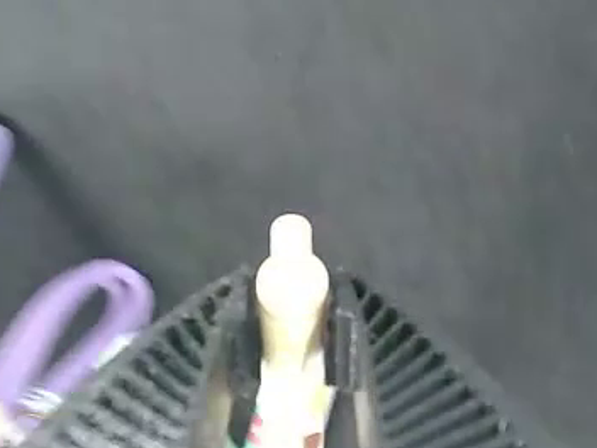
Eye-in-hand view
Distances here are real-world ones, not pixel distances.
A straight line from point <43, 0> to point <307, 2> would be 4 inches long.
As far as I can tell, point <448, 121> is 10 inches from the camera.
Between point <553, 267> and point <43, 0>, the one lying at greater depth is point <43, 0>.
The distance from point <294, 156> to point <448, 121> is 2 inches.
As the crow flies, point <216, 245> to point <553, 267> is 5 inches.
